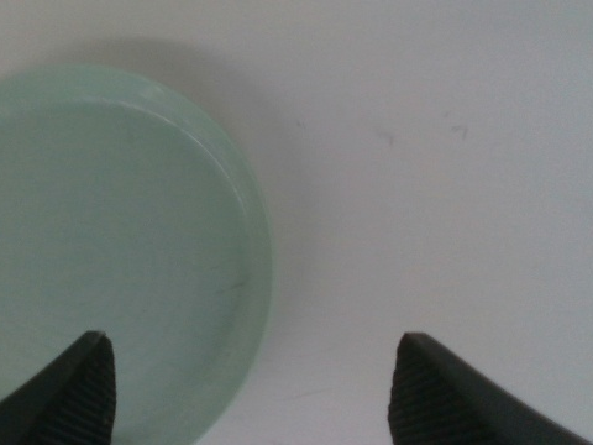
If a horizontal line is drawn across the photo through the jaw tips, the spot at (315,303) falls above it.
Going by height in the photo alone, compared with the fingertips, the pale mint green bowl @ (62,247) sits higher.
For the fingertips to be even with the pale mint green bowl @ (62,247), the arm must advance 134 millimeters.
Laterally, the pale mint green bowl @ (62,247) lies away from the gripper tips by 80 millimeters left.
